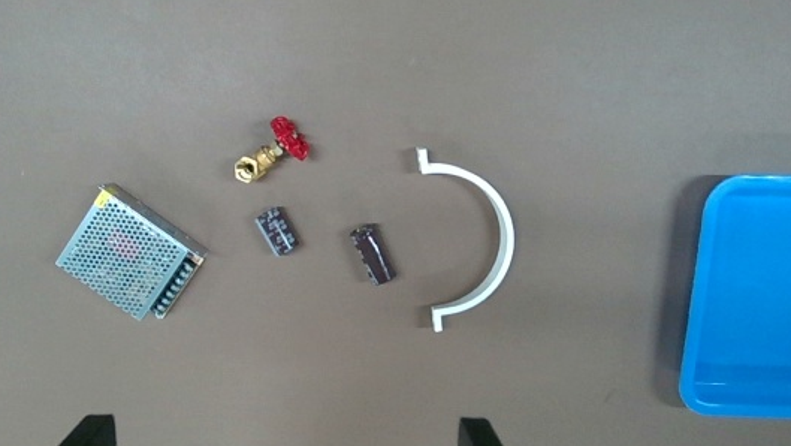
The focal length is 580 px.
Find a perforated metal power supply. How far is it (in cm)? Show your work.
Position in the image: (124, 252)
Endpoints: (83, 222), (182, 289)
Span in the image = √((182 - 83)² + (289 - 222)²) = 120 px
Actual span ≈ 12.5 cm
Distance = focal length × actual span / span in the image = 580 × 12.5 / 120 = 60.4 cm
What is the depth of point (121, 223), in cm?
60.2
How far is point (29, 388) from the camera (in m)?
0.68
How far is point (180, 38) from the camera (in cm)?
60.3
